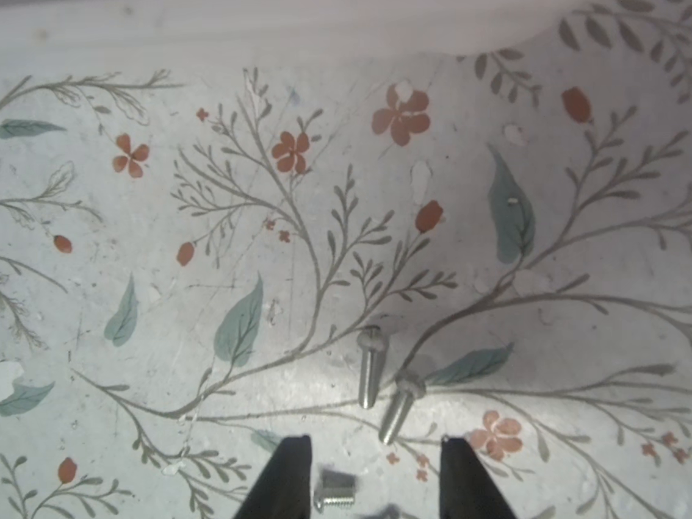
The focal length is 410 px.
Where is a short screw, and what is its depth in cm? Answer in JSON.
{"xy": [371, 340], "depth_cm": 12.9}
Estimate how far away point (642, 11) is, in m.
0.107
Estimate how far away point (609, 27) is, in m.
0.109
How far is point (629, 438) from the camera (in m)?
0.121
